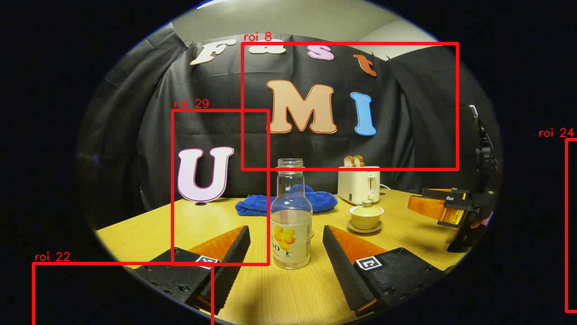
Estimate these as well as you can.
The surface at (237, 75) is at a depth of 23.2 inches.
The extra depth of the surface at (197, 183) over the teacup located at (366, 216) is 13.6 inches.
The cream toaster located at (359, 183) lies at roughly 18.3 inches from the camera.
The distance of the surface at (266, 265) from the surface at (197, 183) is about 22.8 inches.
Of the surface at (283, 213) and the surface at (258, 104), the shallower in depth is the surface at (283, 213).
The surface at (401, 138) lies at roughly 27.0 inches from the camera.
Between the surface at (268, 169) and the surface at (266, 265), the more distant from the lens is the surface at (268, 169).
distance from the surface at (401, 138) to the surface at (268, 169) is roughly 32.8 inches
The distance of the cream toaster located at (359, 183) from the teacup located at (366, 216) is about 9.4 inches.
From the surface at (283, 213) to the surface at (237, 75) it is 31.2 inches.
